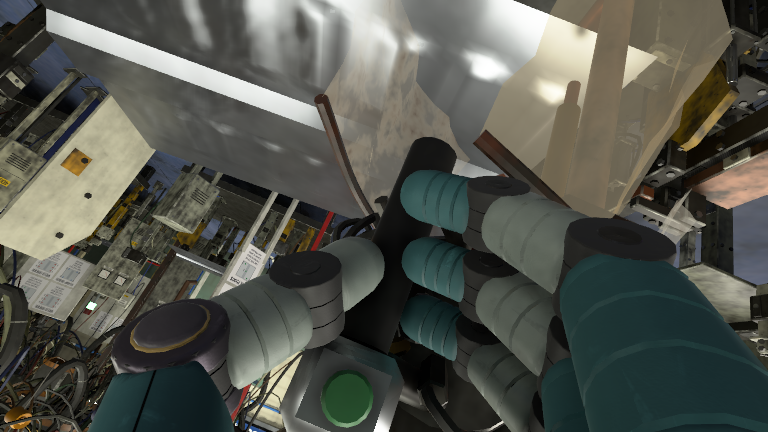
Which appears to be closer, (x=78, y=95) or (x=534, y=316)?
(x=534, y=316)

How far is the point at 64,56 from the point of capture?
2720mm

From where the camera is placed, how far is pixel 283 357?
0.474 feet

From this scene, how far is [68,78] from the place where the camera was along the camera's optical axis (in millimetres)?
2827

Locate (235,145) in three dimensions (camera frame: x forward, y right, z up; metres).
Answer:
(1.056, -0.416, 0.198)

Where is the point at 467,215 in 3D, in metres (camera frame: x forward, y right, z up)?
(0.158, 0.035, 0.000)

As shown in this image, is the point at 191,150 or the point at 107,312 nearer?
the point at 191,150

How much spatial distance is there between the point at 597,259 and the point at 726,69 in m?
0.756

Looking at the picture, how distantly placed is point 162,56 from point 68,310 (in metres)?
4.877

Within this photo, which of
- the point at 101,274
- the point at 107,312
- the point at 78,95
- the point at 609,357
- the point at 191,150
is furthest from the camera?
the point at 107,312

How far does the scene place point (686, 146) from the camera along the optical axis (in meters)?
0.635

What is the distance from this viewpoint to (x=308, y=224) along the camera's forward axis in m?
3.237

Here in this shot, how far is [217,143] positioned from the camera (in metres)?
1.085

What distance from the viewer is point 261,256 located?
9.278ft

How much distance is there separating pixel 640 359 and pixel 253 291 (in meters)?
0.123

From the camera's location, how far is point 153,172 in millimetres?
4296

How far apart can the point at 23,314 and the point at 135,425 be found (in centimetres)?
210.6

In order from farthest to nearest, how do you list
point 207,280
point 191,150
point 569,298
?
point 207,280
point 191,150
point 569,298

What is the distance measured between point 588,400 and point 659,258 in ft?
0.154

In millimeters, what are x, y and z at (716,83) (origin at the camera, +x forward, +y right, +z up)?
(617, 545, 217)

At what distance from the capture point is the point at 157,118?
105.6 cm

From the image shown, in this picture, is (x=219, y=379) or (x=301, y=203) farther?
(x=301, y=203)

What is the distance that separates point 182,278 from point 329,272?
187.57 inches
